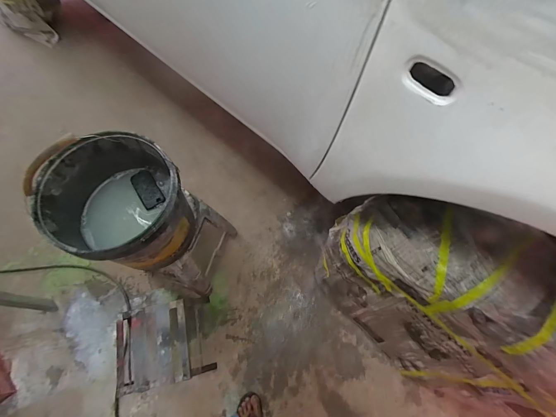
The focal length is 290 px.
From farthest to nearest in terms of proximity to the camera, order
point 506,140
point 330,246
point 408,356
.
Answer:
point 408,356, point 330,246, point 506,140

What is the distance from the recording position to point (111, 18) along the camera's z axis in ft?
3.525

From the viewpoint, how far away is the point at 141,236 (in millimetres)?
600

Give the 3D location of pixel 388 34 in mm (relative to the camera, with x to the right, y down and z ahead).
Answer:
(162, -254, 424)

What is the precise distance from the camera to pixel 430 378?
3.429 ft

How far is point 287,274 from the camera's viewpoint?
54.39 inches

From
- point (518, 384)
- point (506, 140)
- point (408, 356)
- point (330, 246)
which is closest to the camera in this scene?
point (506, 140)

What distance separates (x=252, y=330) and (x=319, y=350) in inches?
11.81

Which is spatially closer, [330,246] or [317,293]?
[330,246]

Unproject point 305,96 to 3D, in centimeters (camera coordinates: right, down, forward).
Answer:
(6.1, -24.9, 64.1)

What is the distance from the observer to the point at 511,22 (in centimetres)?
33.4

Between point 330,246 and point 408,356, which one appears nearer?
point 330,246

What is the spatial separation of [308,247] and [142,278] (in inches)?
30.18

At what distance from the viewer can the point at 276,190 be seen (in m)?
1.503

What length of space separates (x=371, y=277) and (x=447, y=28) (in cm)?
63.3

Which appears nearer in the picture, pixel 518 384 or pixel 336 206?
pixel 518 384

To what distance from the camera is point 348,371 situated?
122.1cm

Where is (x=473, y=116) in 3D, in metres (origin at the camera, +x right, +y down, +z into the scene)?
(0.274, -0.129, 0.407)

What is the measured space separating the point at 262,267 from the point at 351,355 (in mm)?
544

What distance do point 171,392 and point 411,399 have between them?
95.8cm

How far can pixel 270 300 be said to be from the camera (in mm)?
1334

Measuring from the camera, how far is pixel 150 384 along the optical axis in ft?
3.086

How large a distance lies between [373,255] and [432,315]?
0.211 metres
